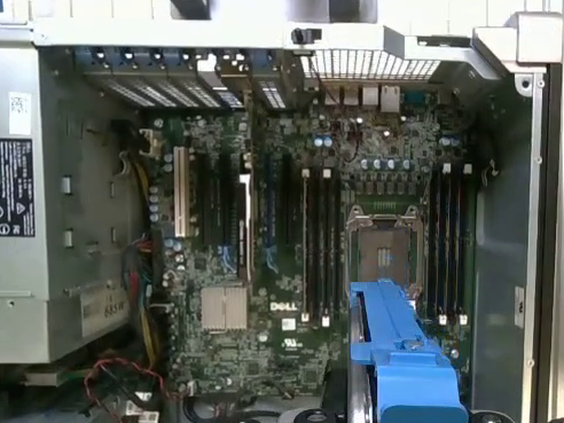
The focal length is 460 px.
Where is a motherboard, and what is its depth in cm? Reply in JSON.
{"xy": [282, 208], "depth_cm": 45.5}
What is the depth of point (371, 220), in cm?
46.1
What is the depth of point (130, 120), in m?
0.39
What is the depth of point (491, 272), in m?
0.43
